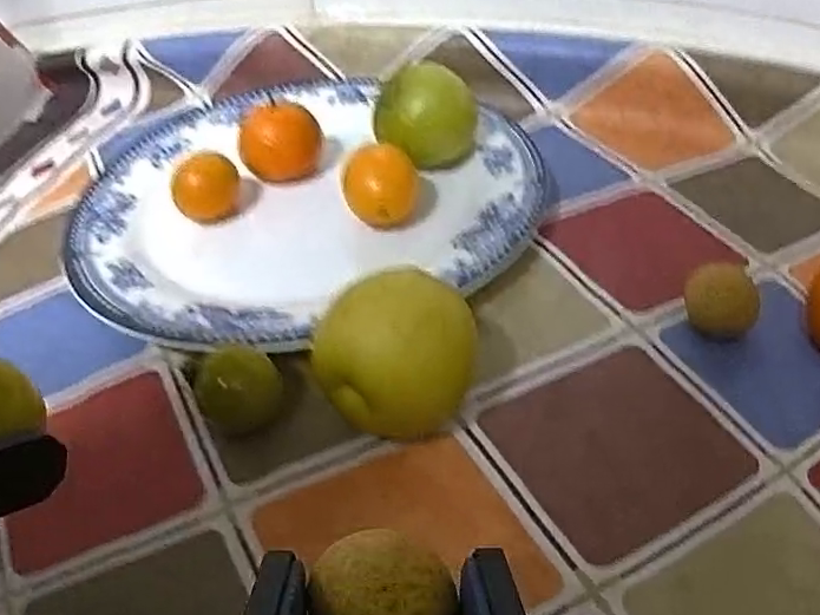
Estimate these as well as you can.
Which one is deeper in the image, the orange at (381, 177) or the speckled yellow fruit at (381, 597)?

The orange

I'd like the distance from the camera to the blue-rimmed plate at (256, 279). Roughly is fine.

Approximately 29 cm

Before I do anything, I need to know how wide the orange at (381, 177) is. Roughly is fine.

Approximately 3 cm

